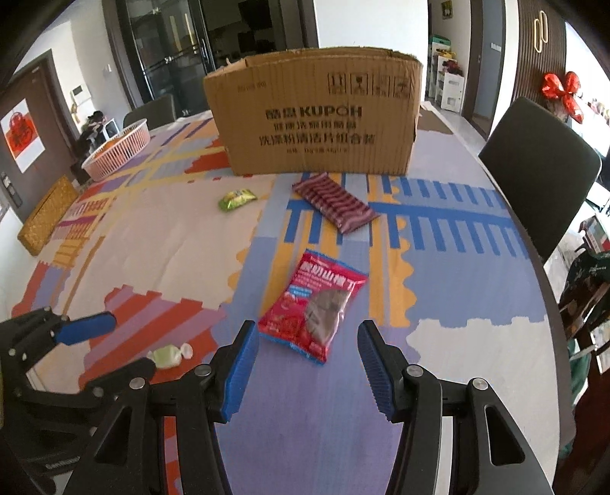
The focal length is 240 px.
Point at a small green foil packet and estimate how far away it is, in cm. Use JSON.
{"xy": [238, 198], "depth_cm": 25.1}
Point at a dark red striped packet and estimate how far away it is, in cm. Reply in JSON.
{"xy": [327, 196], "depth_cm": 24.1}
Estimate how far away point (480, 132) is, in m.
1.971
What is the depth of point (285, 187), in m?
0.273
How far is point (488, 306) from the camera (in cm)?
15.7
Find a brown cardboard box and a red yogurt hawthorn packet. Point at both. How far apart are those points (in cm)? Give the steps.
Brown cardboard box: at (327, 109), depth ≈ 20.5 cm
Red yogurt hawthorn packet: at (304, 318), depth ≈ 15.9 cm
Difference across the image ≈ 19.9 cm
Depth difference = 20.5 − 15.9 = 4.6 cm
Straight-line distance = √(difference across the image² + depth difference²) = √(19.9² + 4.6²) = 20.4 cm
